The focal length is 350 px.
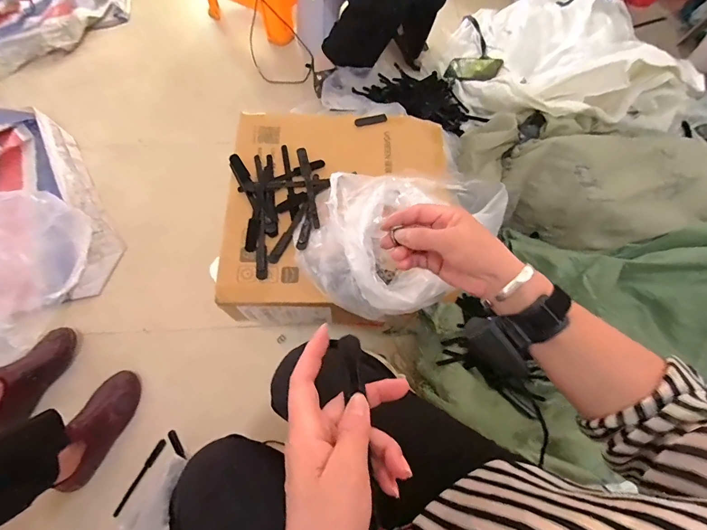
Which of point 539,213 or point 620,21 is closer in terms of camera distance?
point 539,213

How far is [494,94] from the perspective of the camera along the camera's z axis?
0.942 metres

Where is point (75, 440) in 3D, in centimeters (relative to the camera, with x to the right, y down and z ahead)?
(-52.5, 33.1, 66.9)

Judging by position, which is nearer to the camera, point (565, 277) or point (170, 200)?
point (565, 277)

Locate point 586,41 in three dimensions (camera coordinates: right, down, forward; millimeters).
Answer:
(635, -608, 964)

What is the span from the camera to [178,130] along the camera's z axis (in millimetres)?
1091

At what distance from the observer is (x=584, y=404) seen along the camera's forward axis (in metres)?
0.332

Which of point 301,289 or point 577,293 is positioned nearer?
point 301,289

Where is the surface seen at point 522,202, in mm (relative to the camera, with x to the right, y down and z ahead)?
(395, -145, 827)

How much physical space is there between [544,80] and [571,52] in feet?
0.323

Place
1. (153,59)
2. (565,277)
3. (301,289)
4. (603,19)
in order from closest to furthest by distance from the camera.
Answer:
(301,289) → (565,277) → (603,19) → (153,59)

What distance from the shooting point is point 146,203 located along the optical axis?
3.316 ft

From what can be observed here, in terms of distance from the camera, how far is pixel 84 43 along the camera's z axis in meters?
1.235

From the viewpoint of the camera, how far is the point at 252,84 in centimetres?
114.4

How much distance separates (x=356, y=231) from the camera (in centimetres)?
47.5

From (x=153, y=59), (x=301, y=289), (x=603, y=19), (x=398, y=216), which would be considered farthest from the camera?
(x=153, y=59)

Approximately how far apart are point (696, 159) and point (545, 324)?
2.596 feet

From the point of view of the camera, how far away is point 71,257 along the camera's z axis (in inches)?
35.66

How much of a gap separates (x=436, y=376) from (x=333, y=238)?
0.417 m

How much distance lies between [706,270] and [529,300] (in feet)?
1.717

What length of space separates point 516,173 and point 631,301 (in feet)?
1.113

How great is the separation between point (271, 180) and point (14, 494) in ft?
2.152

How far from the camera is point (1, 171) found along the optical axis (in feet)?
3.358
